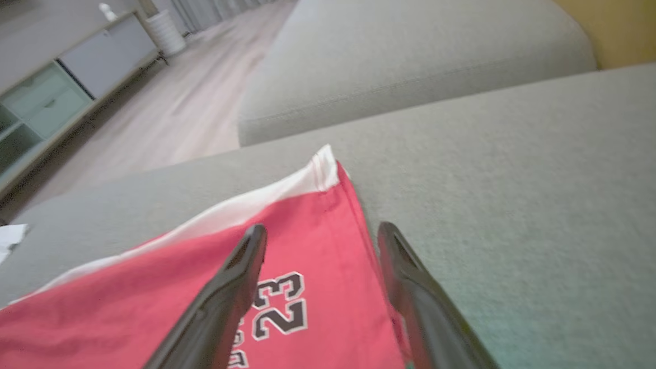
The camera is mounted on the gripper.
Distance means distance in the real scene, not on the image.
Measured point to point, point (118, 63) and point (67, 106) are 0.591 m apart.
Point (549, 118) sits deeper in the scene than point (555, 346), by 0.103 m.
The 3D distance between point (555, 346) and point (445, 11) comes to 0.492 m.
